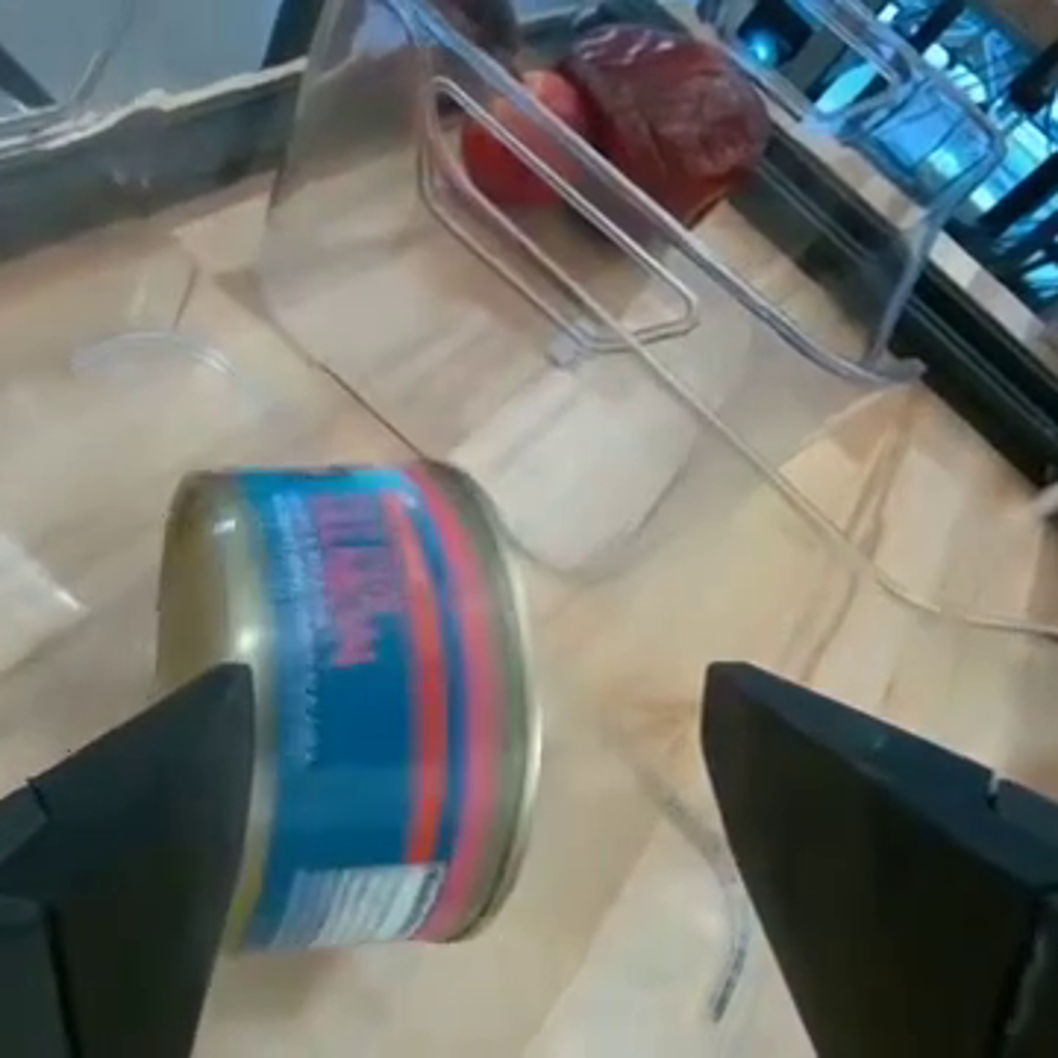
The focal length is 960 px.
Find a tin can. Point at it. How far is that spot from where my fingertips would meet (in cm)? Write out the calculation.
Where the fingertips would meet: pixel (494, 705), depth: about 11.0 cm
Tin can: pixel (354, 692), depth: about 12.8 cm
Ahead = object depth - fingertip depth = 12.8 - 11.0 = 1.8 cm
Right of the fingertips: about -1.7 cm
Down from the fingertips: about 0.1 cm
Total distance = sqrt(ahead^2 + right^2 + down^2) = sqrt(1.8^2 + (-1.7)^2 + 0.1^2) = 2.5 cm
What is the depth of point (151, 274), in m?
0.267
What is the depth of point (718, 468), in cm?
23.6
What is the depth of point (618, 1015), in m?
0.211
